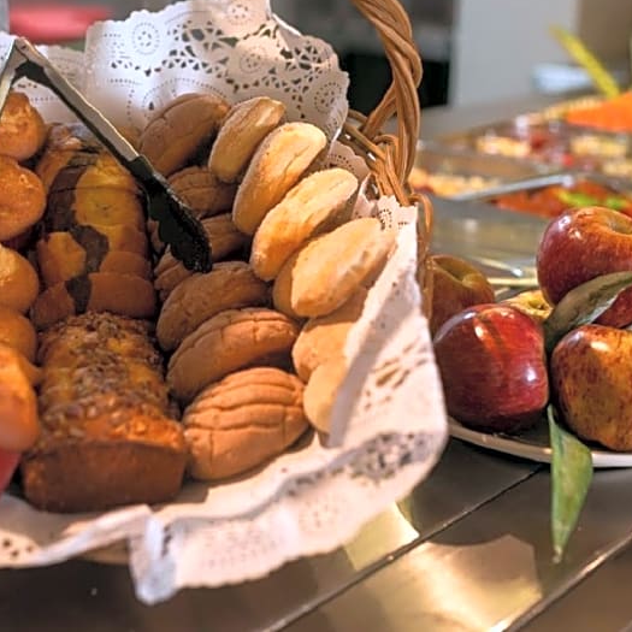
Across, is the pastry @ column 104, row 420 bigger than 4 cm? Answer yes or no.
Yes.
